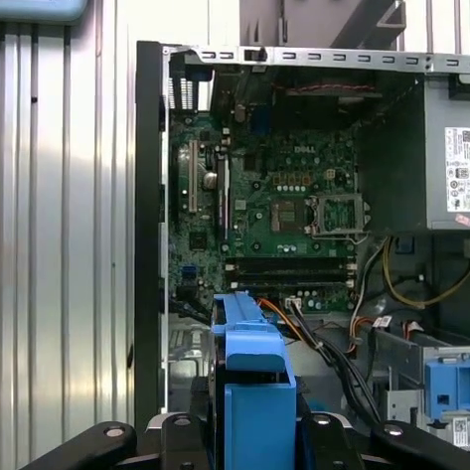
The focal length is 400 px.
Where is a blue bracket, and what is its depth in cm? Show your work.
Location: (259, 411)
Opposite edges: (224, 387), (294, 382)
Apparent span = sqrt((294 - 224)**2 + (387 - 382)**2) = 70 px
True span ~ 2.2 cm
Distance = focal length * true span / apparent span = 400 * 2.2 / 70 = 12.6 cm
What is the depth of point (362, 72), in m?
0.342
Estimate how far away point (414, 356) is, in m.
0.360
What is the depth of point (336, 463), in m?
0.093
